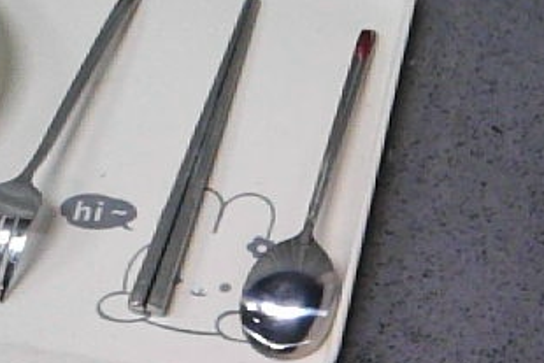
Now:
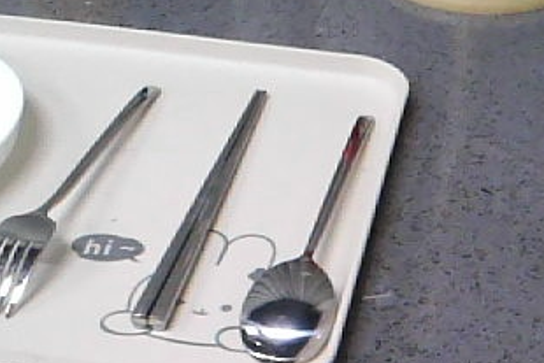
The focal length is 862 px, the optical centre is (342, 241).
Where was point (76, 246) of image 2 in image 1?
[65, 210]
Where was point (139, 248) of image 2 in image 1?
[131, 211]
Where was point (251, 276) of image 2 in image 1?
[250, 247]
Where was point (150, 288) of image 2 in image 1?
[146, 268]
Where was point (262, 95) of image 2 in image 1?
[254, 3]
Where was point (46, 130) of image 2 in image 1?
[23, 53]
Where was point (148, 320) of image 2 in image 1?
[145, 306]
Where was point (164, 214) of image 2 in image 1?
[154, 166]
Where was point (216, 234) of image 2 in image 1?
[211, 193]
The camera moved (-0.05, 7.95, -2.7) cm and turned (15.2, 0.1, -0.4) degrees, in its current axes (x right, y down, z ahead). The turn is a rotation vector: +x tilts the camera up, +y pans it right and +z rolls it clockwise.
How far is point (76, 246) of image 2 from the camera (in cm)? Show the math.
In image 1: (65, 210)
Lens distortion: small
Corrected for the turn = (65, 210) rotated by (-15.2, -0.1, 0.4) degrees = (56, 440)
Parallax in y = 440 - 246 = 194 px
Pixels from centre = 440 - 241 = 199 px
Depth = (focal length × move down - pixels from centre × move ahead) / parallax = (862 × 7.95 - 199 × (-2.7)) / 194 = (6852.9 - (-537.3)) / 194 = 7390.2 / 194 = 38.1 cm
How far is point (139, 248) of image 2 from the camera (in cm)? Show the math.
In image 1: (131, 211)
Lens distortion: small
Corrected for the turn = (131, 211) rotated by (-15.2, -0.1, 0.4) degrees = (123, 442)
Parallax in y = 442 - 248 = 194 px
Pixels from centre = 442 - 241 = 201 px
Depth = (focal length × move down - pixels from centre × move ahead) / parallax = (862 × 7.95 - 201 × (-2.7)) / 194 = (6852.9 - (-542.7)) / 194 = 7395.6 / 194 = 38.1 cm
